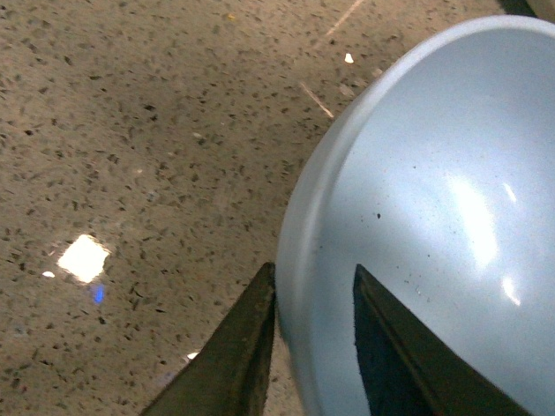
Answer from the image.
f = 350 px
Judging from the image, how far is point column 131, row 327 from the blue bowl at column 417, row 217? 10.5 centimeters
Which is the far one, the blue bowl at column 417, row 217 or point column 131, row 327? the blue bowl at column 417, row 217
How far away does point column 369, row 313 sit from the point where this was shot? 7.8 centimeters
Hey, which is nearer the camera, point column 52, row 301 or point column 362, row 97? point column 362, row 97
